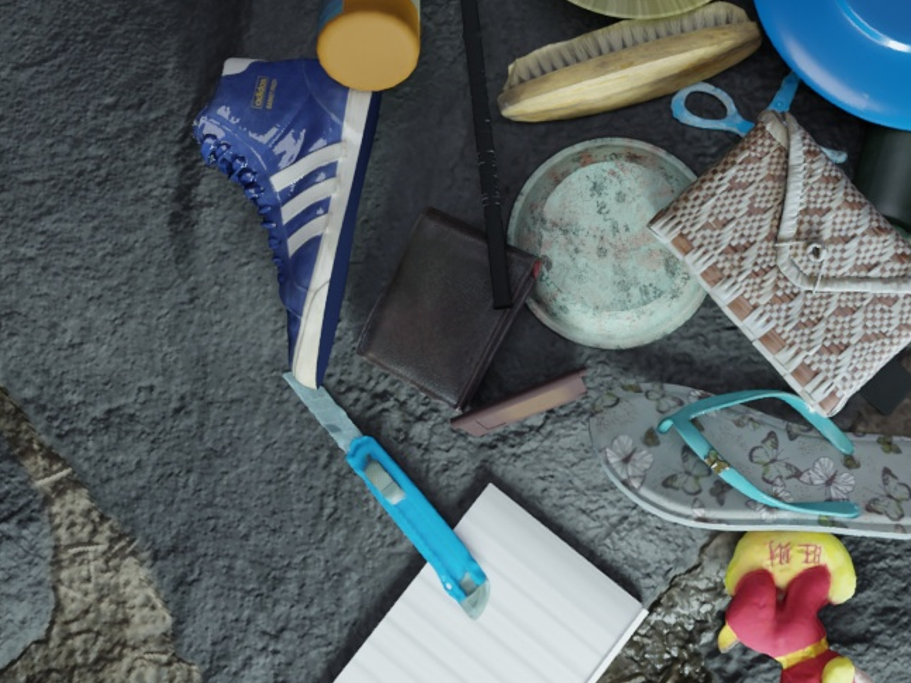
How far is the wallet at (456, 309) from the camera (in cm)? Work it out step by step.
Edge pixels: (480, 232), (407, 382)
Actual size across the line of sight ≈ 11.7 cm
Apparent size = √((480 - 407)² + (382 - 232)²) = 167 px
Focal length ≈ 1290 px
Distance from the camera = focal length × actual size / apparent size = 1290 × 11.7 / 167 = 90.4 cm
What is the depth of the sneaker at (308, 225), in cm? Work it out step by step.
Edge pixels: (352, 89), (297, 382)
Actual size across the line of sight ≈ 20.7 cm
Apparent size = √((352 - 297)² + (382 - 89)²) = 298 px
Distance from the camera = focal length × actual size / apparent size = 1290 × 20.7 / 298 = 89.6 cm
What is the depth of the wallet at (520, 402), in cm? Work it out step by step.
Edge pixels: (455, 429), (584, 380)
Actual size across the line of sight ≈ 9.3 cm
Apparent size = √((584 - 455)² + (429 - 380)²) = 138 px
Distance from the camera = focal length × actual size / apparent size = 1290 × 9.3 / 138 = 86.9 cm
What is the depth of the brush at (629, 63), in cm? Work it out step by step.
Edge pixels: (498, 104), (759, 28)
Actual size across the line of sight ≈ 19.6 cm
Apparent size = √((759 - 498)² + (104 - 28)²) = 272 px
Distance from the camera = focal length × actual size / apparent size = 1290 × 19.6 / 272 = 93.0 cm
